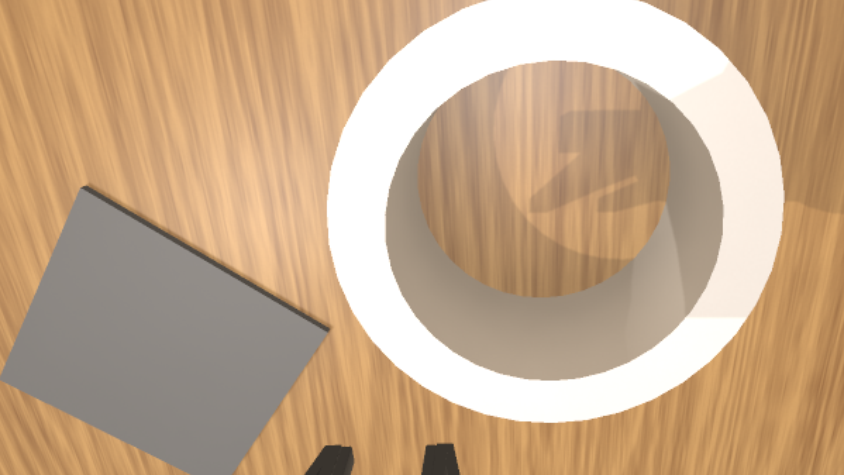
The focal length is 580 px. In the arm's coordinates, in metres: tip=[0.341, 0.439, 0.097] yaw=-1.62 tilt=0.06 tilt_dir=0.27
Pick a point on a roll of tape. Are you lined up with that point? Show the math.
Roll of tape: pixel (600, 323)
Where the gripper would land: (417, 357)
Error right in the picture ≈ 0.049 m
Error up in the picture ≈ -0.004 m
Picture right, in the arm's axes = (cos(yaw), sin(yaw)) = (cos(-1.62), sin(-1.62)) = (-0.049, -0.999)
Picture up, in the arm's axes = (-sin(yaw), cos(yaw)) = (0.999, -0.049)
Move = error right × picture right + error up × picture up = 0.049 × (-0.049, -0.999) + (-0.004) × (0.999, -0.049) = (-0.006, -0.049) m
Goal = tip + move = (0.341, 0.439) + (-0.006, -0.049) = (0.335, 0.390) m
Length of the move = √((-0.006)² + (-0.049)²) = 0.049 m
Lined up (within 0.02 m)? 0.049 ≥ 0.02, so no
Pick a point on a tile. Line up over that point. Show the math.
Tile: pixel (157, 341)
Where the gripper would land: (417, 357)
Error right in the picture ≈ -0.097 m
Error up in the picture ≈ -0.021 m (measured parallel to the ground, though from here the point appears above the landing spot)
Picture right, in the arm's axes = (cos(yaw), sin(yaw)) = (cos(-1.62), sin(-1.62)) = (-0.049, -0.999)
Picture up, in the arm's axes = (-sin(yaw), cos(yaw)) = (0.999, -0.049)
Move = error right × picture right + error up × picture up = -0.097 × (-0.049, -0.999) + (-0.021) × (0.999, -0.049) = (-0.016, 0.098) m
Goal = tip + move = (0.341, 0.439) + (-0.016, 0.098) = (0.325, 0.537) m
Length of the move = √((-0.016)² + 0.098²) = 0.099 m
Lined up already (within 0.02 m)? 0.099 ≥ 0.02, so no
